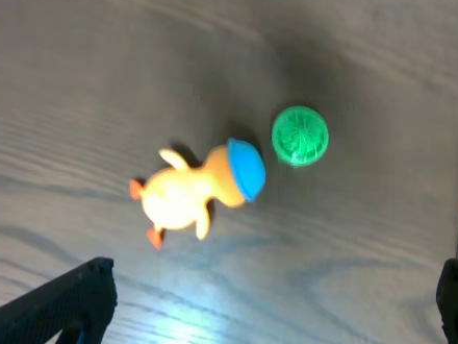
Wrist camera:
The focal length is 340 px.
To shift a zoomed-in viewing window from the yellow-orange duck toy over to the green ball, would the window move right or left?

right

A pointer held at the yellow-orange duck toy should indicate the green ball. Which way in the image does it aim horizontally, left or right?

right

